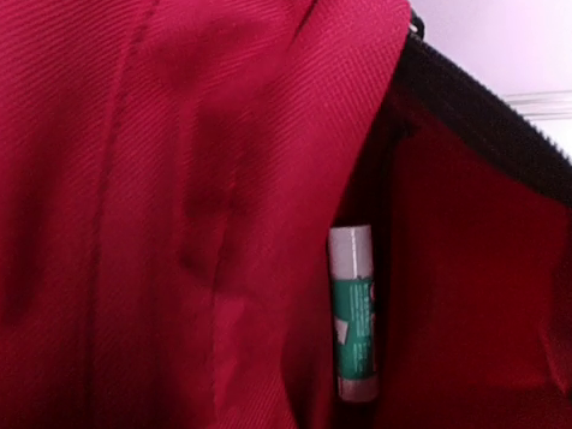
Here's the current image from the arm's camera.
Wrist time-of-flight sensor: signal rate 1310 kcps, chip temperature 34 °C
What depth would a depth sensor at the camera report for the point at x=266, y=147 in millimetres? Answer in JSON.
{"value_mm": 98}
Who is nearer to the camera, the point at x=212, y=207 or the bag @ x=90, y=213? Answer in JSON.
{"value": "bag @ x=90, y=213"}
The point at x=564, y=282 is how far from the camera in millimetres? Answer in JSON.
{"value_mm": 67}
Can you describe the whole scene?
The camera looks closely at an open red fabric bag with a black zip along its edge. A small white and green cylinder stands inside the opening, and a pale surface shows in the top right corner.
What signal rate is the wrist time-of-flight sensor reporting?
1310 kcps
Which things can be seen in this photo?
A red fabric bag with a black zip, and a white and green glue-stick-like tube inside it.
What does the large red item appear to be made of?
It seems to be made of woven fabric.
